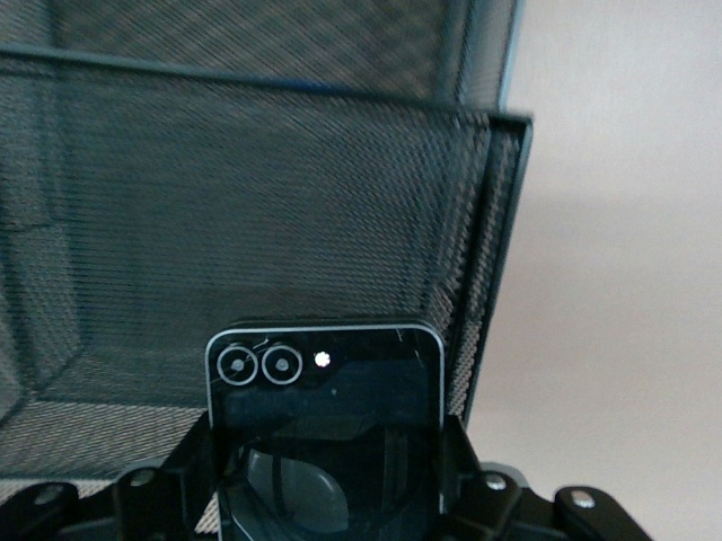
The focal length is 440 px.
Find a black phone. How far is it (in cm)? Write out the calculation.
Location: (327, 411)
Opposite edges: (213, 434), (440, 431)
Size in pixels = sqrt((440 - 213)^2 + (434 - 431)^2) = 227 px
Physical size: about 7.3 cm
Distance from the camera = focal length * physical size / size in pixels = 440 * 7.3 / 227 = 14.1 cm
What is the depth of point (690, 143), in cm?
31.5
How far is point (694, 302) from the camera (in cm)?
35.9
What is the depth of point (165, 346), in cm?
32.5
